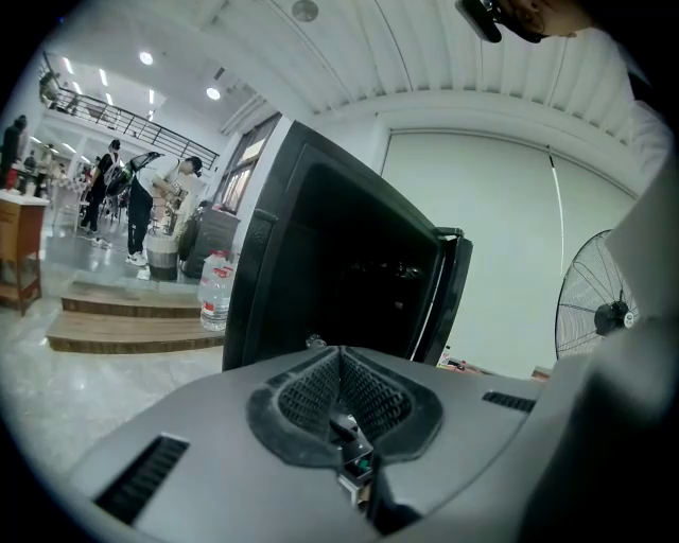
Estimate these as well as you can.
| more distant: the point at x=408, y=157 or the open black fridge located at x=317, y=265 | the point at x=408, y=157 |
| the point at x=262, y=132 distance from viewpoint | 373.8 cm |
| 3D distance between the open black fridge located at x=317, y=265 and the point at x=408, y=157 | 188.0 cm |
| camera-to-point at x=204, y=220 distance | 166.3 cm |
